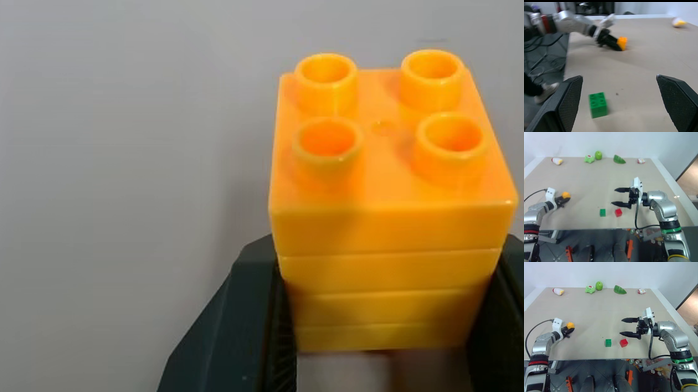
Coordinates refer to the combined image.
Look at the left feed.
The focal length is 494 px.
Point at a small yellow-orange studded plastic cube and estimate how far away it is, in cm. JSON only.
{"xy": [390, 199], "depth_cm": 6.5}
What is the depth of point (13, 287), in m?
0.10
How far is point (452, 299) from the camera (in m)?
0.08
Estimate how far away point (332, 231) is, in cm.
6.7
